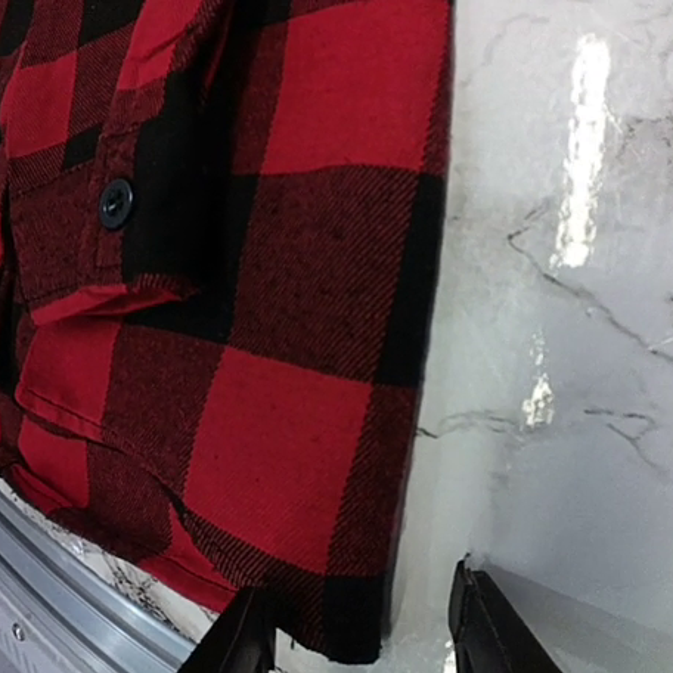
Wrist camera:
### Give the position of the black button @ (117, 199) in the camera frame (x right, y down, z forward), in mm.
(-55, -35, 107)

